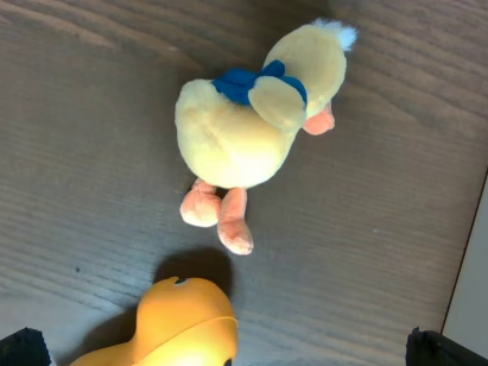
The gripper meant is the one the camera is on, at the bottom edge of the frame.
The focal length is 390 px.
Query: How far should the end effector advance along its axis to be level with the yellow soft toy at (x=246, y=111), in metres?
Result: 0.139
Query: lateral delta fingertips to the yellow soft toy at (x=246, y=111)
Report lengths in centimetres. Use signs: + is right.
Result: +1.2
